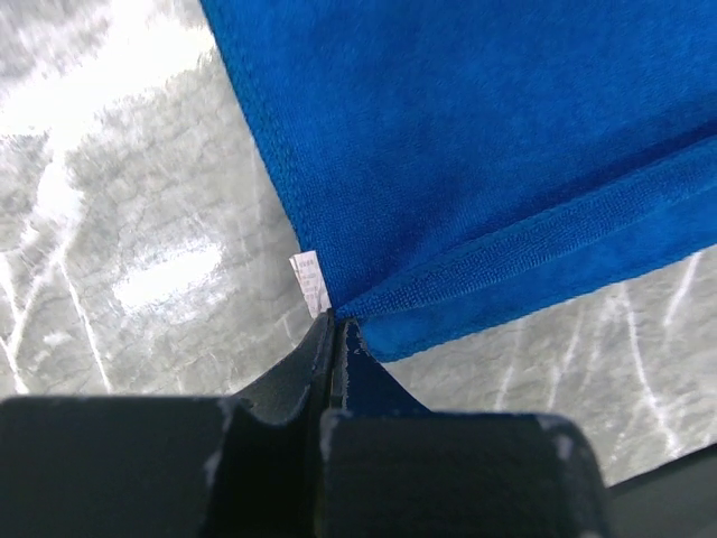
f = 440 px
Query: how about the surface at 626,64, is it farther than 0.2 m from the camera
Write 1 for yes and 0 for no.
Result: 0
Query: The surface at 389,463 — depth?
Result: approximately 0.031 m
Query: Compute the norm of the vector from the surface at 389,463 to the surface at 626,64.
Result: approximately 0.174 m
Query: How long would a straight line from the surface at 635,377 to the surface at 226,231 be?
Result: approximately 0.212 m
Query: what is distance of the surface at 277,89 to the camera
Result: approximately 0.137 m
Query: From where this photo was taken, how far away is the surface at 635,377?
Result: approximately 0.222 m
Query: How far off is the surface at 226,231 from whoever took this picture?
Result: approximately 0.155 m
